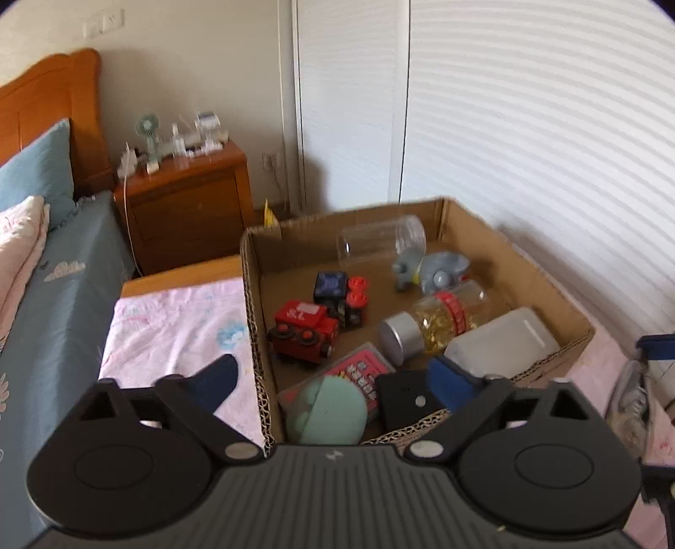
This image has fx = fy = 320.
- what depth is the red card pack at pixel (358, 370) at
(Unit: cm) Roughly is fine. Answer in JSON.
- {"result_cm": 23}
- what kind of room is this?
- A bedroom
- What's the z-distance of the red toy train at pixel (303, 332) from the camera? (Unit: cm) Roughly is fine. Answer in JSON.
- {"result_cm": 24}
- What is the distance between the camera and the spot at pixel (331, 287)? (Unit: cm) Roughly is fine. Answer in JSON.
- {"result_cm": 28}
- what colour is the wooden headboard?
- Orange-brown
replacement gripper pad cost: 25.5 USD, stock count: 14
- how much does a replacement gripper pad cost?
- A replacement gripper pad costs 25.5 USD.
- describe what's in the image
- A gripper is in front of an open cardboard box holding a toy train, jars and other small items, with a bed and nightstand behind it.
